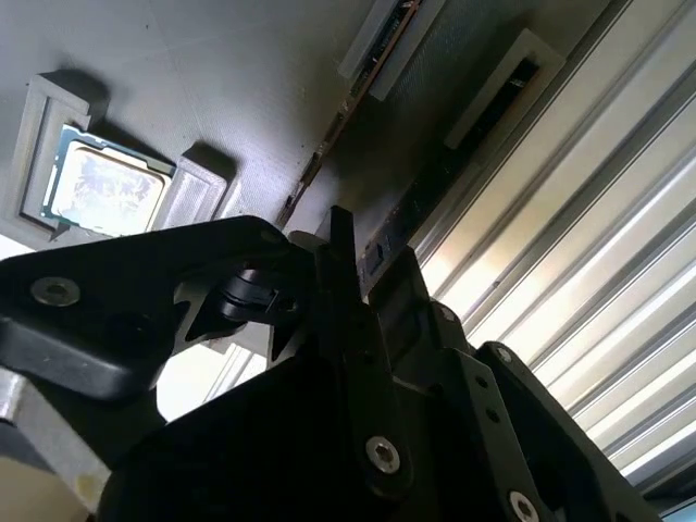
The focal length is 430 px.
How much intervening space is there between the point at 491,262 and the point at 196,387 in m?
0.15

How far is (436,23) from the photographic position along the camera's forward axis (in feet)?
0.42

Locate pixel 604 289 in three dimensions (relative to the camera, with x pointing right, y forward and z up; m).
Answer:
(0.110, 0.182, -0.013)

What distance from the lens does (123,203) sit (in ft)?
0.49

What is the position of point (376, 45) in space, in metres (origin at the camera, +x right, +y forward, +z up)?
(0.009, 0.124, 0.062)

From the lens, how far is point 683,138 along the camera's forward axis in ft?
0.50

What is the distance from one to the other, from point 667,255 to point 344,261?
14.7 centimetres

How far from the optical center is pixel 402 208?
155 mm

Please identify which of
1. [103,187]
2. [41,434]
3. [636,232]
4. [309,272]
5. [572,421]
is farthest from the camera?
[636,232]

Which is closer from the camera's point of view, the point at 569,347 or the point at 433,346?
the point at 433,346

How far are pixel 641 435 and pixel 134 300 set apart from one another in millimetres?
260

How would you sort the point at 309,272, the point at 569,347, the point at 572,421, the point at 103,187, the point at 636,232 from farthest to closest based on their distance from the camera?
the point at 569,347, the point at 636,232, the point at 103,187, the point at 309,272, the point at 572,421

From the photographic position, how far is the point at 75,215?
150 mm

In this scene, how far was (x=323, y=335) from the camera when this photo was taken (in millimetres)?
87

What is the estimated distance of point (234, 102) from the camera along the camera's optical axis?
0.455ft

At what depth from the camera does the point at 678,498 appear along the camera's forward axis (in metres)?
0.23

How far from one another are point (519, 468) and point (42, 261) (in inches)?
3.45

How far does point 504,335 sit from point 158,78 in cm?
17.1

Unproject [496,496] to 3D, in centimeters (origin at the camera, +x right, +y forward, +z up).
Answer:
(2.2, 6.2, -3.5)

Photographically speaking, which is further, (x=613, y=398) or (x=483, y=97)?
(x=613, y=398)

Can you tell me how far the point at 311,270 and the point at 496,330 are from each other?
11.4 centimetres

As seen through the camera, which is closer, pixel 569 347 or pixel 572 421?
pixel 572 421

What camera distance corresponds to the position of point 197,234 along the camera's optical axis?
96 millimetres
